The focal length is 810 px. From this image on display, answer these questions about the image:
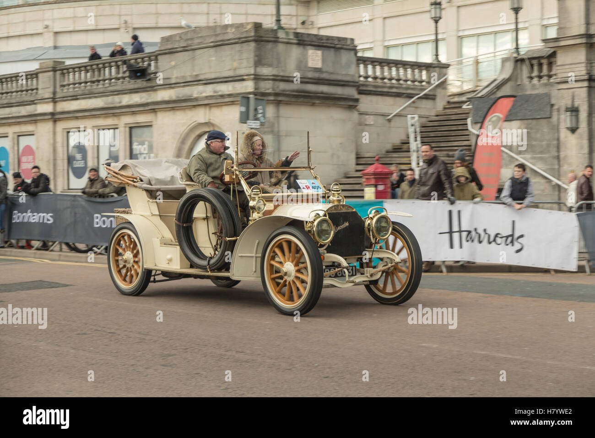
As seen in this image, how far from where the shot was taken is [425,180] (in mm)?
13727

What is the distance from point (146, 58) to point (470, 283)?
52.6 ft

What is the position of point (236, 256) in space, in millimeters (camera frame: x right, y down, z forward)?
(-688, 420, 9141)

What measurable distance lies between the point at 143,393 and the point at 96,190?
481 inches

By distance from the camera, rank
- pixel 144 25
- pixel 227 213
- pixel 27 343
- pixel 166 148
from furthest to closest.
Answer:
pixel 144 25
pixel 166 148
pixel 227 213
pixel 27 343

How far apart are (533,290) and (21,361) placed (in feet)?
23.0

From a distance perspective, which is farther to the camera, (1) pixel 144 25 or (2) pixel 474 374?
(1) pixel 144 25

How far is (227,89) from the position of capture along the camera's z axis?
22.3m

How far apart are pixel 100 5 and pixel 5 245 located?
84.6 feet

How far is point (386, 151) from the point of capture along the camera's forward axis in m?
25.6

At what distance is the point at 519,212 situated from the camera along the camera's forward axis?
42.6 feet

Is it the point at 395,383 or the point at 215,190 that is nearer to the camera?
the point at 395,383

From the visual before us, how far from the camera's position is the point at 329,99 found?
2317 centimetres

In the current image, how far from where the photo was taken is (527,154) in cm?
2044

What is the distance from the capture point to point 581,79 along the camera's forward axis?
19.1 m

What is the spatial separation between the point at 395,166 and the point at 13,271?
8855 millimetres

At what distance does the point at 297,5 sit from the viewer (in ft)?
141

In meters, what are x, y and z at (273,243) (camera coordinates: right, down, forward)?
(-0.26, 0.27, 8.80)

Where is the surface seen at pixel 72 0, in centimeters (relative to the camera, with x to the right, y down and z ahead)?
(-1169, -1134, 4212)

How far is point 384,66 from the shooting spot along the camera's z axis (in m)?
26.2

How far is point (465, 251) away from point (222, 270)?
527cm

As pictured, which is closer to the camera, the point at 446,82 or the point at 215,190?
the point at 215,190

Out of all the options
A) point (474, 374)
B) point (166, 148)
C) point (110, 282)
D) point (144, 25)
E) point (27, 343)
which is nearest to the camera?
point (474, 374)
